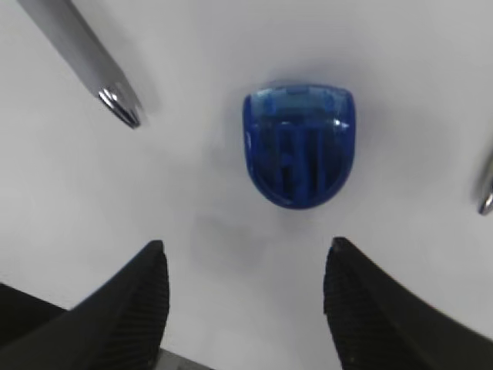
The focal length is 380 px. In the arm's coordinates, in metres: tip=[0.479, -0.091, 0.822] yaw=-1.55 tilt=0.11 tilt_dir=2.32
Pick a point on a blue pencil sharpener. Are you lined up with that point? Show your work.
Blue pencil sharpener: pixel (300, 146)
Spot straight below the gripper: (249, 192)
Offset right in the image ≈ 0.017 m
Offset up in the image ≈ 0.028 m
Image right, in the arm's axes = (cos(yaw), sin(yaw)) = (cos(-1.55), sin(-1.55)) = (0.021, -1.000)
Image up, in the arm's axes = (-sin(yaw), cos(yaw)) = (1.000, 0.021)
Move = offset right × image right + offset up × image up = 0.017 × (0.021, -1.000) + 0.028 × (1.000, 0.021) = (0.028, -0.016) m
Target = tip + move = (0.479, -0.091) + (0.028, -0.016) = (0.507, -0.107) m
Length of the move = √(0.028² + (-0.016)²) = 0.032 m
Lined up (within 0.02 m)? 0.032 ≥ 0.02, so no
